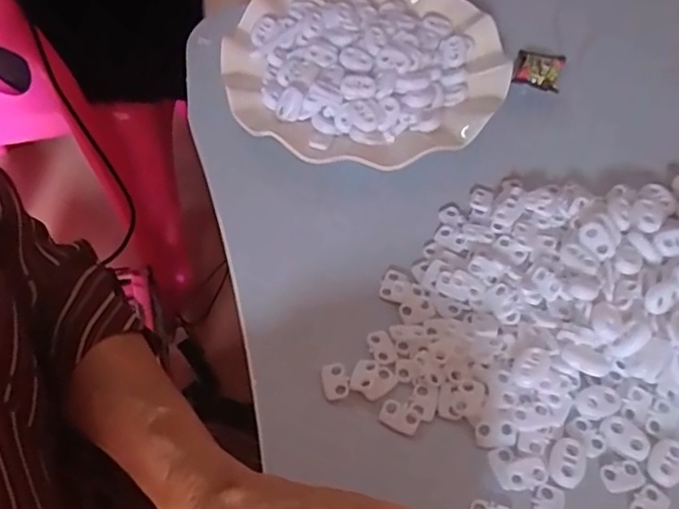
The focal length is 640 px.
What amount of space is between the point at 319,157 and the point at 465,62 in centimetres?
12.9

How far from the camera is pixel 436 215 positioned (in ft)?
1.214

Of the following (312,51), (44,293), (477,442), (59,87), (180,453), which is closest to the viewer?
(180,453)

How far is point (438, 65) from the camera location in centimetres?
41.9

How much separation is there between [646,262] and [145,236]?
89.0cm

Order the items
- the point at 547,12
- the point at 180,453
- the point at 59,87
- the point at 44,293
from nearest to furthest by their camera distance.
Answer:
the point at 180,453 → the point at 44,293 → the point at 547,12 → the point at 59,87

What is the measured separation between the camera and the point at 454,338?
1.047ft

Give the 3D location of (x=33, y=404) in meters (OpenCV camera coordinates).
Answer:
(-0.144, 0.071, 0.295)

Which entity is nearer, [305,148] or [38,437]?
[38,437]

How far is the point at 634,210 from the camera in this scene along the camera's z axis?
35.8 centimetres

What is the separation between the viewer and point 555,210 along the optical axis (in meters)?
0.364

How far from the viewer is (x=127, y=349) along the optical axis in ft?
1.038

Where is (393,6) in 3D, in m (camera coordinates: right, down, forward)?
(0.038, -0.176, 0.456)

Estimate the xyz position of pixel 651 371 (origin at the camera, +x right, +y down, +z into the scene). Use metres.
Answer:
(0.146, 0.055, 0.307)

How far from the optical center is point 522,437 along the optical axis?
29.3cm

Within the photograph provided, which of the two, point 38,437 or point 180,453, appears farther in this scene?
point 38,437

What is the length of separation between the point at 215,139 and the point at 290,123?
5.8cm

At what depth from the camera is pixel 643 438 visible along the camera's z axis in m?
0.295

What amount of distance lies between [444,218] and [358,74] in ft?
0.357

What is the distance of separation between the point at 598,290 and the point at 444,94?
160 millimetres

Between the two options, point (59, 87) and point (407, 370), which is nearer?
point (407, 370)

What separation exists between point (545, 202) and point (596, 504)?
16.2 centimetres

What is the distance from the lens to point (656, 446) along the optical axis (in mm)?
293
